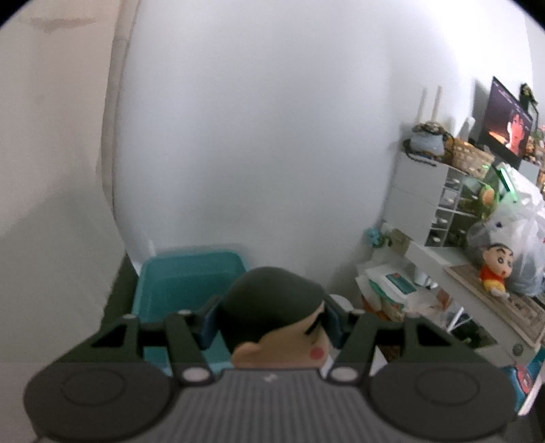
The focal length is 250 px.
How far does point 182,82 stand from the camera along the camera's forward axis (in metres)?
0.309

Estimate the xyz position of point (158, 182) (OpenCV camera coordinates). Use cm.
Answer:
(-19.8, -9.8, 39.9)

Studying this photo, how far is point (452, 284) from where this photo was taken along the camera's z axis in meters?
0.371

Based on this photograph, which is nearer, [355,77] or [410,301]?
[355,77]

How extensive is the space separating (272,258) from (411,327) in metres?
0.480

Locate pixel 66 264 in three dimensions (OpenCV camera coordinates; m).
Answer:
(-0.207, 0.026, 0.188)

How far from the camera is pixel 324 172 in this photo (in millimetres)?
488

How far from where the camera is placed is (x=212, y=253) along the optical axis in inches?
18.87

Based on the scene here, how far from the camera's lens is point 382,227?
0.587m

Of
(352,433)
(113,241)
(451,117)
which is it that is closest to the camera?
(352,433)

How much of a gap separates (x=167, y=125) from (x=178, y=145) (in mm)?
41

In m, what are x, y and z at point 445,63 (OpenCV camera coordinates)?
(0.470, -0.474, 0.426)

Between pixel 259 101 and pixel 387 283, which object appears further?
pixel 387 283

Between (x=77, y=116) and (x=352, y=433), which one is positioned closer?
(x=352, y=433)

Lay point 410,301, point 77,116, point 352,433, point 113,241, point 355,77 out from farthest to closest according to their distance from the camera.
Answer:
point 410,301 > point 355,77 > point 113,241 > point 77,116 > point 352,433

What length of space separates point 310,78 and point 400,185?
0.327 meters

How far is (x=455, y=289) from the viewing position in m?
0.361

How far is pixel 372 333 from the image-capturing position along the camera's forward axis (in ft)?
0.256

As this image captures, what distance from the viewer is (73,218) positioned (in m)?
0.219

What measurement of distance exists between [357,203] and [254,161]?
0.873ft

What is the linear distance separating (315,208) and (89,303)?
0.449m

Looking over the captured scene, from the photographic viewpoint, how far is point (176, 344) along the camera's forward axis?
0.072m

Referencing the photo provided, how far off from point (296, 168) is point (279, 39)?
0.246m
